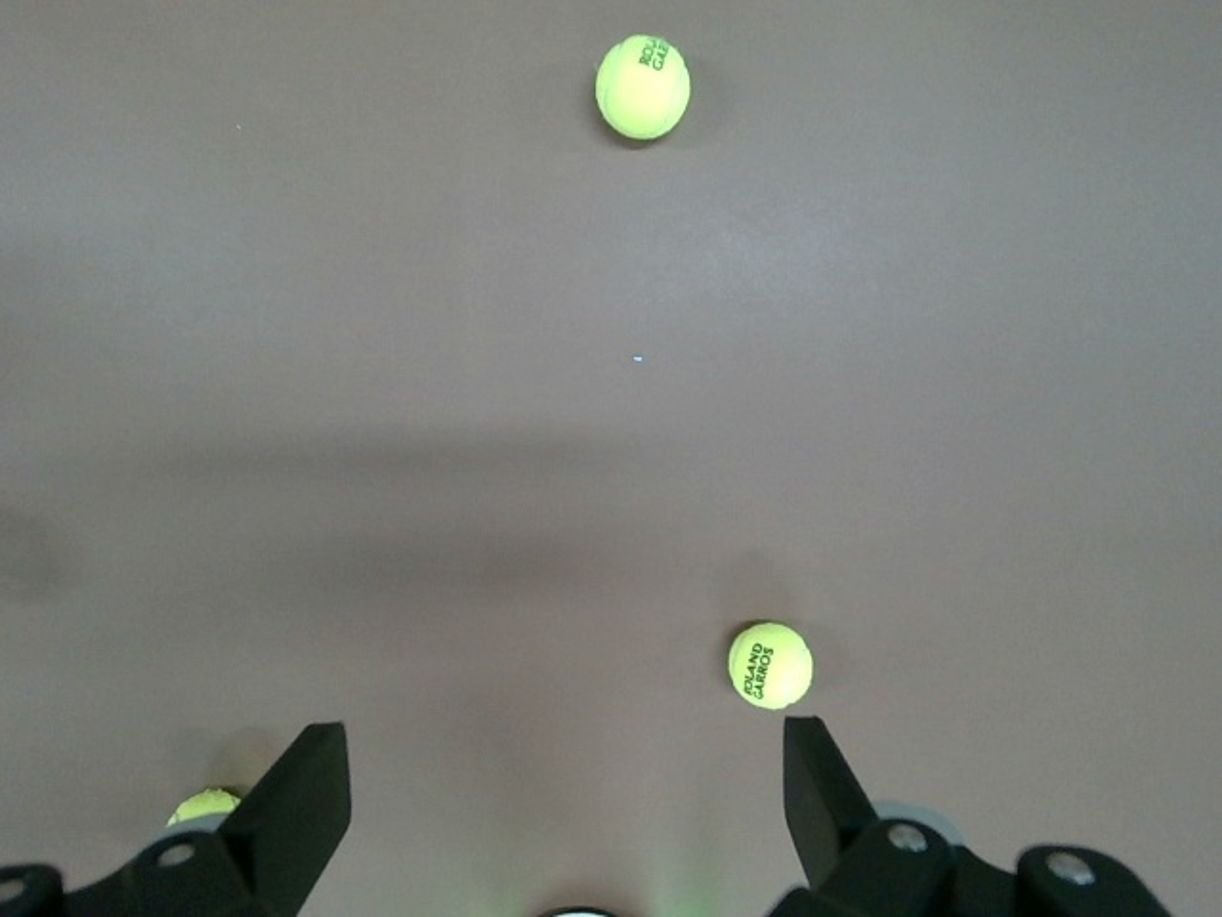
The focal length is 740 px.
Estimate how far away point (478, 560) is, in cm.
63.5
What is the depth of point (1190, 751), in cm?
65.2
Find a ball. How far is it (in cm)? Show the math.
Position in the image: (642, 86)
Edge pixels: (596, 86), (690, 86)
Size in pixels = 690 - 596 = 94 px
True size ~ 6.7 cm
Depth = focal length * true size / size in pixels = 740 * 6.7 / 94 = 52.7 cm
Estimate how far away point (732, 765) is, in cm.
66.5
